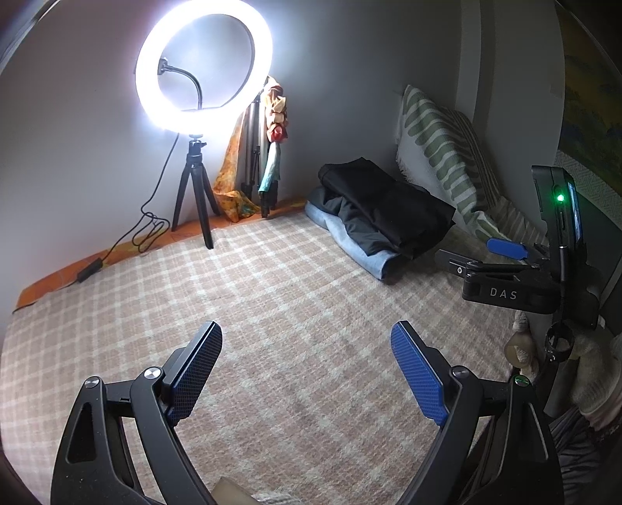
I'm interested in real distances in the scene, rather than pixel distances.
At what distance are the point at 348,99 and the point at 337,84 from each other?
0.058 metres

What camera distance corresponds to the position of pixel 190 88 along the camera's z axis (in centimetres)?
27.6

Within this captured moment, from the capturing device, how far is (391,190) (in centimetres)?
43.6

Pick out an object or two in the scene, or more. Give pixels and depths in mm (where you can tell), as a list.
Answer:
- ring light (202, 65)
- plaid blanket (271, 280): 343 mm
- small black tripod (200, 194): 374 mm

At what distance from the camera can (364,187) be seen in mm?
427

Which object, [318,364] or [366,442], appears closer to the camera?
[366,442]

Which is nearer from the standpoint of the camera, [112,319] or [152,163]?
[112,319]

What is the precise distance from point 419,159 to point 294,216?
454 millimetres

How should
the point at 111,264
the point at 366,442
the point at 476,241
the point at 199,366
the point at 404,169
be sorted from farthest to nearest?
1. the point at 404,169
2. the point at 476,241
3. the point at 111,264
4. the point at 366,442
5. the point at 199,366

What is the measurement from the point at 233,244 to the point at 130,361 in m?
0.265

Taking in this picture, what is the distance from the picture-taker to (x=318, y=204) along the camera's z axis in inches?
18.86

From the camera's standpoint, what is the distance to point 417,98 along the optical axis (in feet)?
1.868

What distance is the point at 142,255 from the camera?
0.358m

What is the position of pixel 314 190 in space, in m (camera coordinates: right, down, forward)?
(0.017, -0.144, 0.496)

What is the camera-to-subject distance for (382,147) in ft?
2.243

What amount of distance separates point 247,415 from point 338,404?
8.8 cm

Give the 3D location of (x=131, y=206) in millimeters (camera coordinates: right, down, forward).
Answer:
(-343, -102, 371)

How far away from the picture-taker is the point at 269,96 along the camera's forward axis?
34.9cm
